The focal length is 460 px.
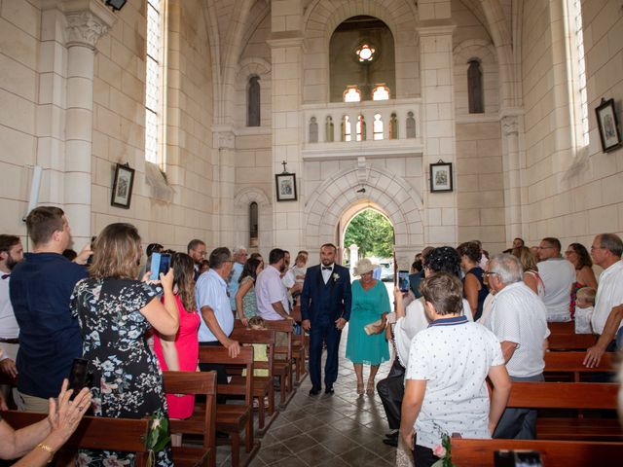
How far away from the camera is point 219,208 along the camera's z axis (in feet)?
40.5

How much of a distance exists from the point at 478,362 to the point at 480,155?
1107cm

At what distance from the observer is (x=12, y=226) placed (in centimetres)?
564

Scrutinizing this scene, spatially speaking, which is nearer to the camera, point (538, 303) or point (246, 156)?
point (538, 303)

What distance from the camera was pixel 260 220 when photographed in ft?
41.9

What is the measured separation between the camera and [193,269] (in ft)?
11.1

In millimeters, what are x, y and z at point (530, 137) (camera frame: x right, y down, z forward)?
(5118, -2246, 10781)

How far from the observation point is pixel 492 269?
316cm

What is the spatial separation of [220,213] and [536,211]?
7.72 m

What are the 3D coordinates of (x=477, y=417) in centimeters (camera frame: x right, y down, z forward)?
(84, 93, 232)

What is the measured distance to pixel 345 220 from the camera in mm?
16031

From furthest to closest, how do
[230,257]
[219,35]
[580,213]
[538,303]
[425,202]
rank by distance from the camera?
[219,35], [425,202], [580,213], [230,257], [538,303]

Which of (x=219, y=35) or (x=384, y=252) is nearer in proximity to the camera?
(x=219, y=35)

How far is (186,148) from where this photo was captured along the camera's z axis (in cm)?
1052

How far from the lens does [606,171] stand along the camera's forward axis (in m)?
6.82

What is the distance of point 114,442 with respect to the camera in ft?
6.69

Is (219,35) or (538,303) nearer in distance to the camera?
(538,303)

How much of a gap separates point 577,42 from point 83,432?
976 cm

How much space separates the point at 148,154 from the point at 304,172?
142 inches

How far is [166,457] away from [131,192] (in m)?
6.50

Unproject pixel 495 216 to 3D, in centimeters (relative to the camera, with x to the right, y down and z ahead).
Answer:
(484, -45, 1208)

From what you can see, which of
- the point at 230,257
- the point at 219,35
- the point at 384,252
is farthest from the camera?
the point at 384,252

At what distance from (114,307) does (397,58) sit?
39.2 feet
